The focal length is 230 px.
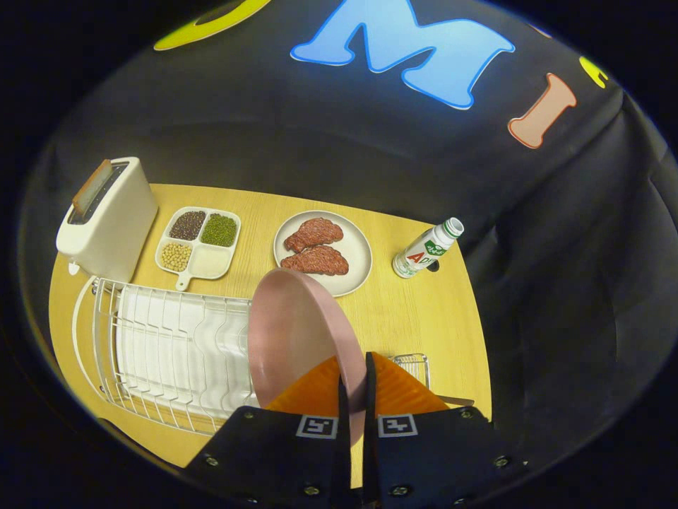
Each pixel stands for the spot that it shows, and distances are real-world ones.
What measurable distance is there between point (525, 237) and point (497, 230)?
13.5 centimetres

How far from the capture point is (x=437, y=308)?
48.8 cm

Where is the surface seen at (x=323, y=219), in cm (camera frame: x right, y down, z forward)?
(-3.5, -8.7, 49.6)

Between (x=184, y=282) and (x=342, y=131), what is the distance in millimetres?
426

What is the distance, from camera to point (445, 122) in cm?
35.6

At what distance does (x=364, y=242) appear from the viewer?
494mm

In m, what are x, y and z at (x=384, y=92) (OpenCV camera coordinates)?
(0.071, -0.335, 0.309)

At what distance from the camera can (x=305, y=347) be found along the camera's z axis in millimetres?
196

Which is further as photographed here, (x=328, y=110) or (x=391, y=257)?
(x=391, y=257)

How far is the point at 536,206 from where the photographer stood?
56.1cm

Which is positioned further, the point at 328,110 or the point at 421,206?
the point at 421,206

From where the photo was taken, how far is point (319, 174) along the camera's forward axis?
49.5 centimetres

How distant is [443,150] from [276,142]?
0.355m

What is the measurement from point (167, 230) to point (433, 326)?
0.612m

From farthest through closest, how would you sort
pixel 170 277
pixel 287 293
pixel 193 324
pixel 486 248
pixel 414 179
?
1. pixel 486 248
2. pixel 414 179
3. pixel 170 277
4. pixel 193 324
5. pixel 287 293

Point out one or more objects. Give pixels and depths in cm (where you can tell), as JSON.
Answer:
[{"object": "pink plate", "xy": [294, 338], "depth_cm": 21.1}, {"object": "white toaster", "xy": [106, 215]}, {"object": "wire basket", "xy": [413, 364]}, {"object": "white wire dish rack", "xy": [164, 346]}, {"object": "small white bottle", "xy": [427, 248], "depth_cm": 41.0}, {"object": "wooden table", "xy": [409, 319], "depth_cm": 45.3}]

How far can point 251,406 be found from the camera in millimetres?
262

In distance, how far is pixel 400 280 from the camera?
1.648ft
